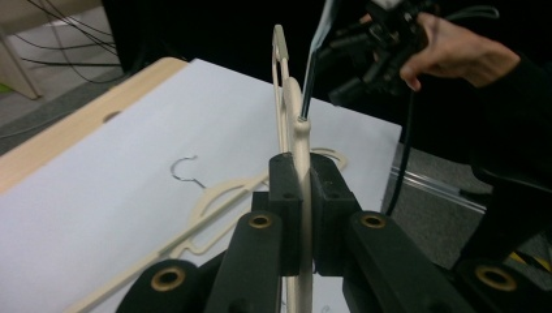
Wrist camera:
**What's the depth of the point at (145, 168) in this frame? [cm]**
In this image, the depth of the point at (145, 168) is roughly 45 cm.

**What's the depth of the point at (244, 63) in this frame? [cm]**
In this image, the depth of the point at (244, 63) is roughly 124 cm.

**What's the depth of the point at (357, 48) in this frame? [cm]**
In this image, the depth of the point at (357, 48) is roughly 37 cm.

